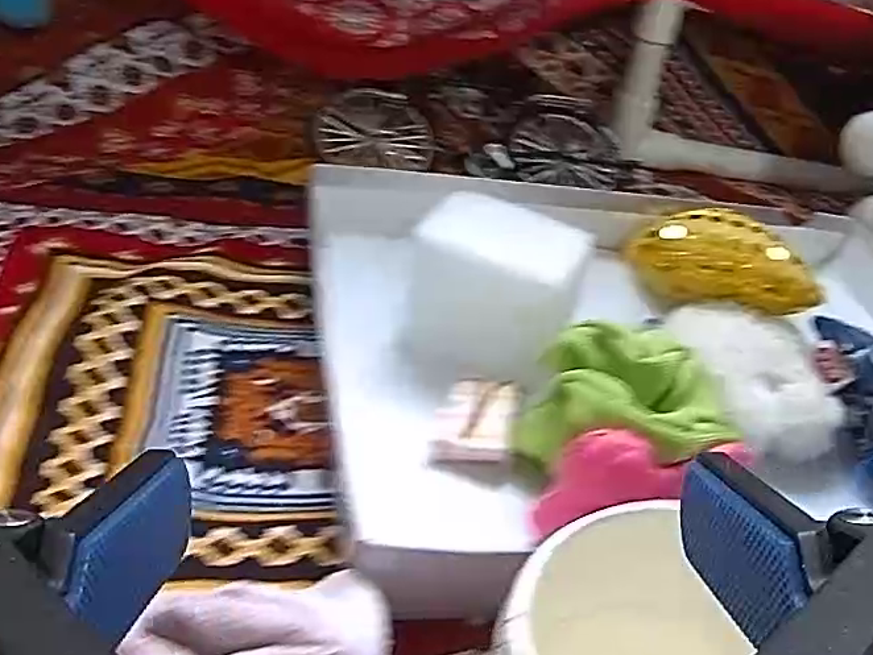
Assuming grippers parked at each side edge of the image and the closer one picks things up, will the right gripper pick up the green scrunchie?
(1) no
(2) yes
=> (2) yes
Imagine wiping the image blank with a sideways stroke beginning at the right border. Does the green scrunchie vanish ahead of the centre point?
(1) no
(2) yes
=> (2) yes
